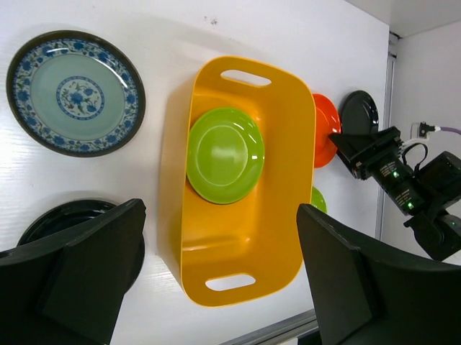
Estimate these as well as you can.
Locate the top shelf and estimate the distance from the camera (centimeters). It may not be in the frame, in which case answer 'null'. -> null
Point to a lime green plate, then give the depth in centimeters. It may not be in the frame, in which case answer 'null'. -> (225, 154), 44.8 cm
Find a patterned grey-blue plate. Give the pixel, then the depth in centimeters. It may not be in the frame, in which case answer 'null'. -> (75, 93), 34.8 cm
Where in the image do you see a yellow-orange plastic bin, and how far from the camera (in centimeters)? It may not be in the frame, in which case answer 'null'. -> (245, 233), 51.0 cm
